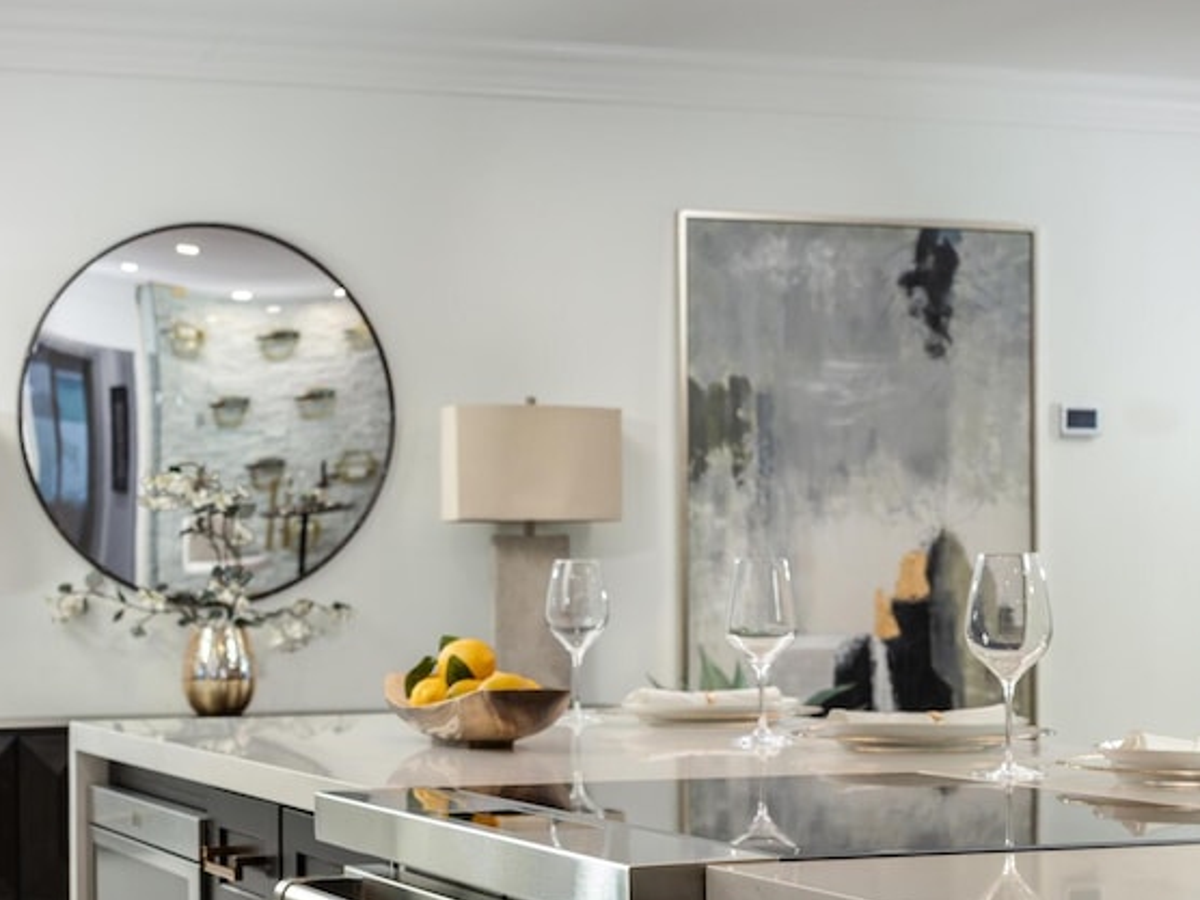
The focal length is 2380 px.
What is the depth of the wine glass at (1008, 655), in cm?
229.7
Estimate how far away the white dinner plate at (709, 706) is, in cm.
345.7
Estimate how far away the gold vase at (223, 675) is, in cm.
569.9
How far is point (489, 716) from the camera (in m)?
3.072
